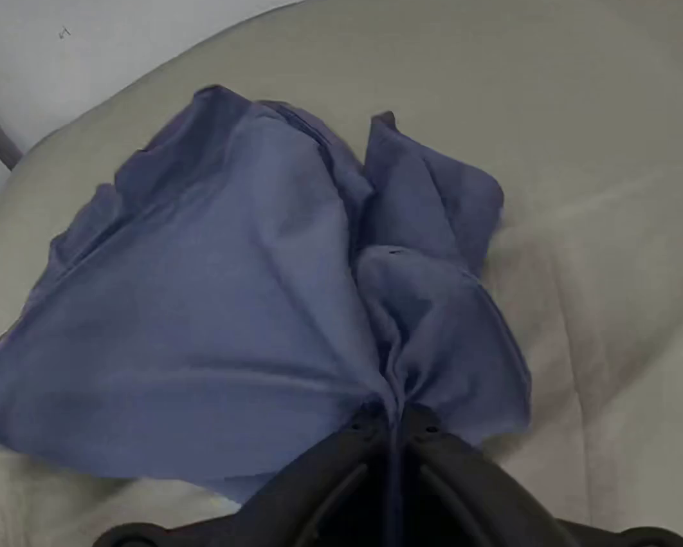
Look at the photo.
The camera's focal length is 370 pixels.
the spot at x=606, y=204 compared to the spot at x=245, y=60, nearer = the spot at x=606, y=204
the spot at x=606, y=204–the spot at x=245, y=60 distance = 58.5 centimetres
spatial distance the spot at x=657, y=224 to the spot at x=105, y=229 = 44.9 centimetres
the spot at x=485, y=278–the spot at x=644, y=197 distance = 11.8 centimetres
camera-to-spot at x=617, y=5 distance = 27.8 centimetres
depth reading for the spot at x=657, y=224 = 15.6 centimetres
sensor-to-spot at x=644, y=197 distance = 16.7 centimetres
